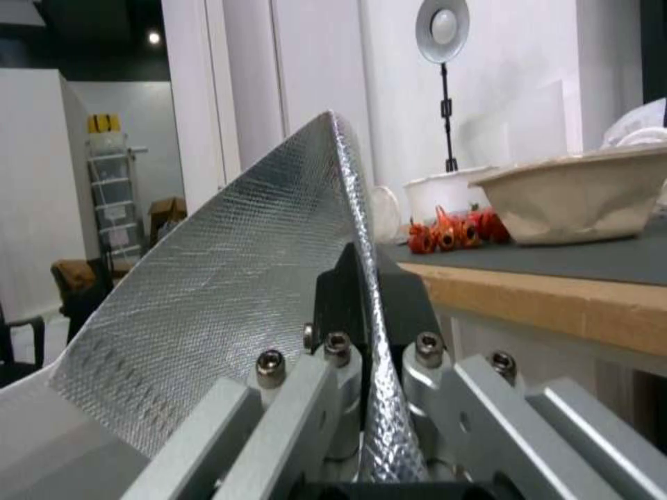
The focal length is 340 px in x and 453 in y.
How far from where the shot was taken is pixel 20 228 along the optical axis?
101.63 inches

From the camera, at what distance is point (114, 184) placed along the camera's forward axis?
3.284 m

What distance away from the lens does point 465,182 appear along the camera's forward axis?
0.719m

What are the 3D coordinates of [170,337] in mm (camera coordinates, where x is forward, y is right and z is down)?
(168, -83, 32)

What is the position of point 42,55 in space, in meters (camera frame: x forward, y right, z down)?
(4.215, -3.715, -1.870)

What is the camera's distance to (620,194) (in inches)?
12.64

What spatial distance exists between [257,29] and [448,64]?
2.367 ft

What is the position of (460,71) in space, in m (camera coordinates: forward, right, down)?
(1.102, 0.410, -0.447)

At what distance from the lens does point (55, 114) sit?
2719 mm

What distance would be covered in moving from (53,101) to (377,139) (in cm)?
279.3

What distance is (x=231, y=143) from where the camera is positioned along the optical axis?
3.873 ft

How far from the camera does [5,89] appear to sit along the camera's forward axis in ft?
8.478

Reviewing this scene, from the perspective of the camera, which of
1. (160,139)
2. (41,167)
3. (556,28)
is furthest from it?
(160,139)

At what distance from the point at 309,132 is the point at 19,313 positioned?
11.258 feet

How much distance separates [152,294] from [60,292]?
2602 mm

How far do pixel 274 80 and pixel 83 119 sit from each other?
287.2 centimetres

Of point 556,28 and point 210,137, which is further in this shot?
point 210,137

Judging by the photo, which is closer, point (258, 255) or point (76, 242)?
point (258, 255)

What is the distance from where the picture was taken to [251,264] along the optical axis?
17.2 centimetres

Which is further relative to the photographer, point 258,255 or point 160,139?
point 160,139

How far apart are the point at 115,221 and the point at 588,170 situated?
3.825 m

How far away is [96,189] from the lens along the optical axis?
3.199 metres

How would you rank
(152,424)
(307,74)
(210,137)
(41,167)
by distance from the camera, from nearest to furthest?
(152,424) → (210,137) → (307,74) → (41,167)
